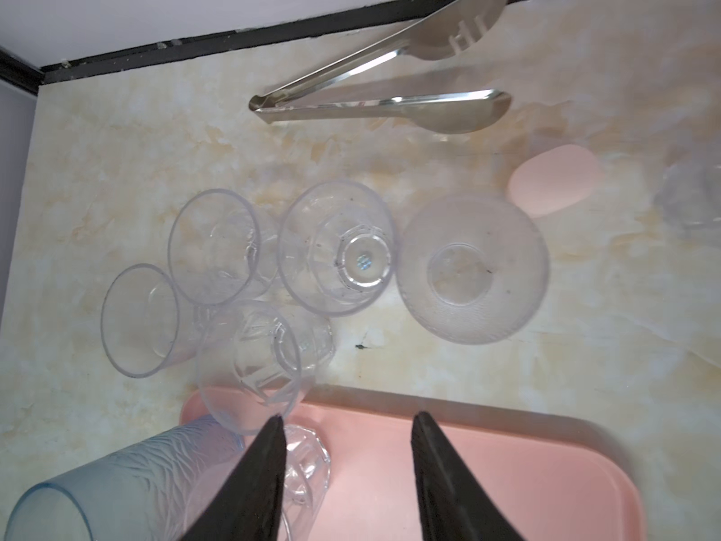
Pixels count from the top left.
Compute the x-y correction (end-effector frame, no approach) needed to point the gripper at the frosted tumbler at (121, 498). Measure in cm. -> left by 13.7 / down by 11.9
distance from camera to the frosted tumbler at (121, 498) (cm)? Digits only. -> 18.5
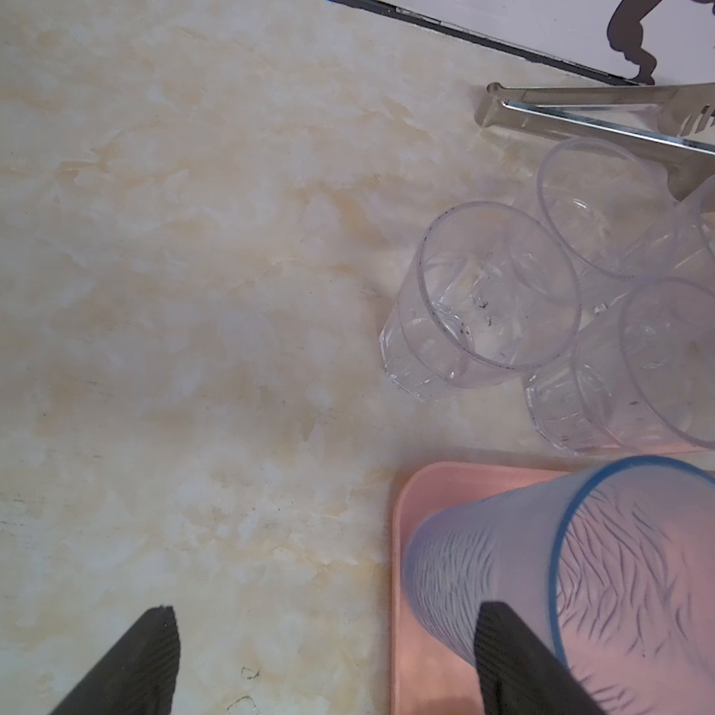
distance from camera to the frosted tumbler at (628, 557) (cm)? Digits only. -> 17.9
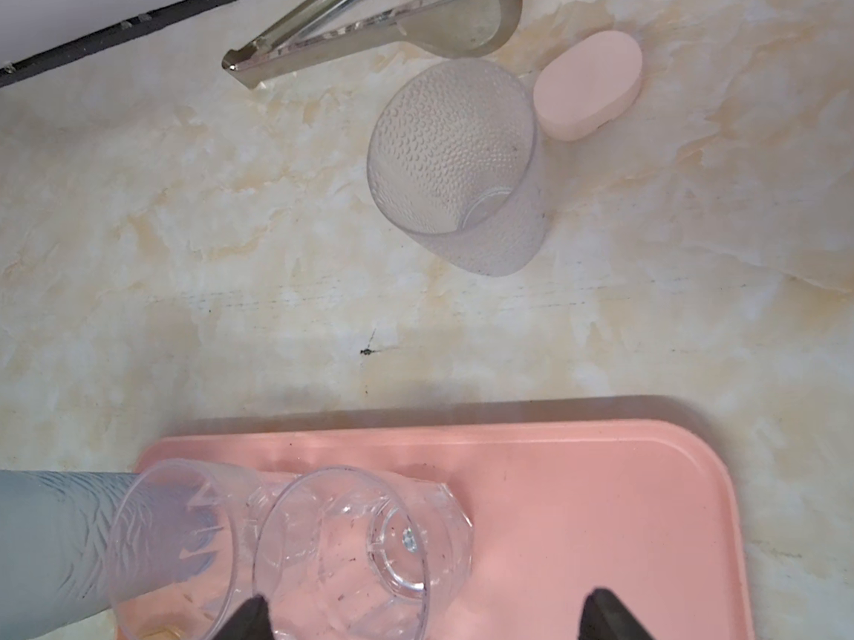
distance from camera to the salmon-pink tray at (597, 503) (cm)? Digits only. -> 25.2
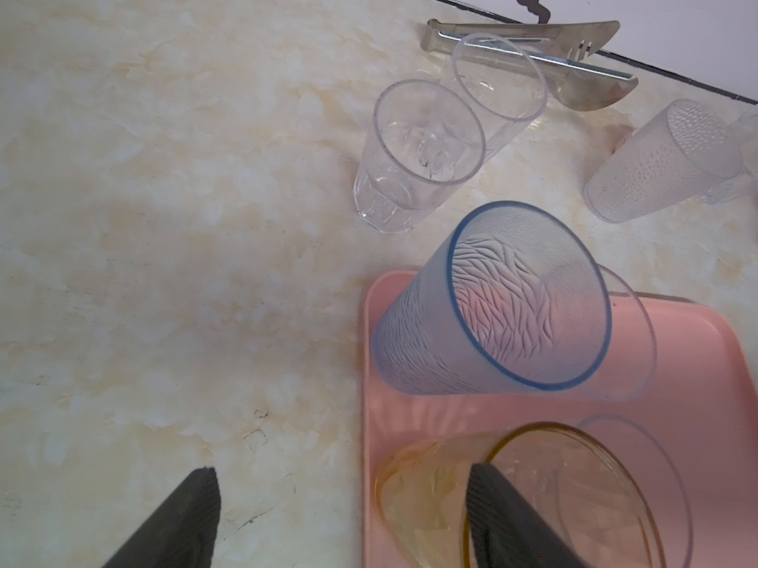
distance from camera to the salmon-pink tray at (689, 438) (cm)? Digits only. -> 32.3
